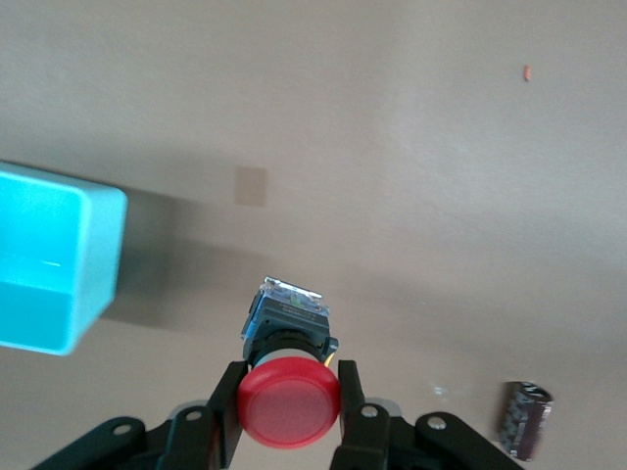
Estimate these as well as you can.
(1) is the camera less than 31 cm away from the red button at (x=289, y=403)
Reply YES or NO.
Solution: YES
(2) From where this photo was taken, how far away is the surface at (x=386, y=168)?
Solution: 29.6 cm from the camera.
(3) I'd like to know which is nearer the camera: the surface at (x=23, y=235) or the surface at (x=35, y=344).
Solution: I'd say the surface at (x=35, y=344).
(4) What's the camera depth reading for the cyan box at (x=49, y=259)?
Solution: I'd say 29.3 cm.
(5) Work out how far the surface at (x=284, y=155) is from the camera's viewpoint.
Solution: It's roughly 28.8 cm from the lens.
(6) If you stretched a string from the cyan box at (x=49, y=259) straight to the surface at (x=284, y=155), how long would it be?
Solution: The distance is about 20.0 cm.
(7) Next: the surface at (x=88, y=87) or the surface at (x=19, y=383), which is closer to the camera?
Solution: the surface at (x=88, y=87)
